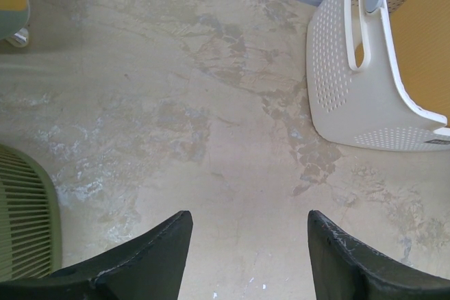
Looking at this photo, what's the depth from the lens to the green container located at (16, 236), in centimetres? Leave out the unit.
25
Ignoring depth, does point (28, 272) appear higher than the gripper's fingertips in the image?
no
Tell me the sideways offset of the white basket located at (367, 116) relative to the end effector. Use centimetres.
14 to the right
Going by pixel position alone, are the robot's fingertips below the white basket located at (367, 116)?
yes
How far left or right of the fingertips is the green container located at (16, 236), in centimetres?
21 to the left
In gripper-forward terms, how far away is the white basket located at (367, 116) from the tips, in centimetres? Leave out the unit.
22
